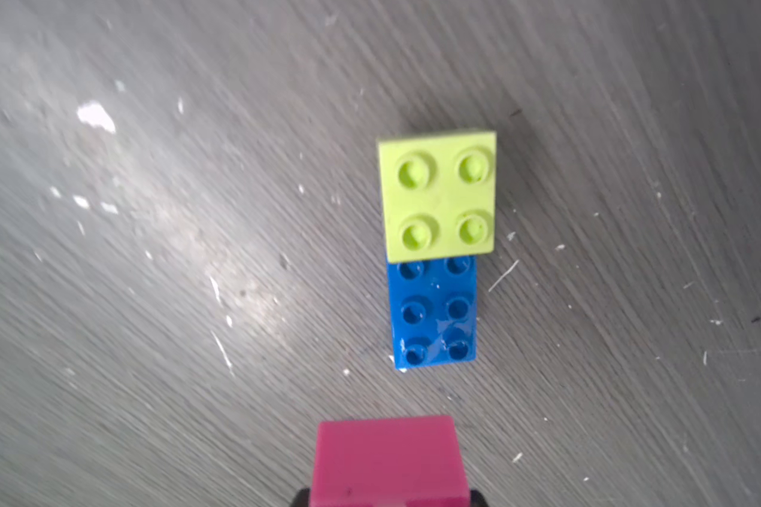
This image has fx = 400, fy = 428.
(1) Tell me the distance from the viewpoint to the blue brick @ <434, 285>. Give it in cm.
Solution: 14.1 centimeters from the camera.
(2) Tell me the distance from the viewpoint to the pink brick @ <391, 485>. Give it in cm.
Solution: 8.4 centimeters from the camera.
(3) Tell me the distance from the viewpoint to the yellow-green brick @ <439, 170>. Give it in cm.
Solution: 10.7 centimeters from the camera.
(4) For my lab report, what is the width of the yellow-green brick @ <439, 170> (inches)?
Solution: It measures about 1.2 inches.
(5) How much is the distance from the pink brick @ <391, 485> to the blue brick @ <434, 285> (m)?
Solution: Just about 0.070 meters.
